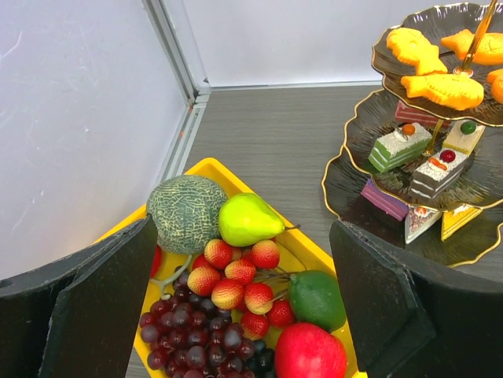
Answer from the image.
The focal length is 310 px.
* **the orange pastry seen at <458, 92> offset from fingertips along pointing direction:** 13.1 centimetres
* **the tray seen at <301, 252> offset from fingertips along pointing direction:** 12.3 centimetres
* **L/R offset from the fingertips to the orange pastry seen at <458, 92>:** 16.8 centimetres right
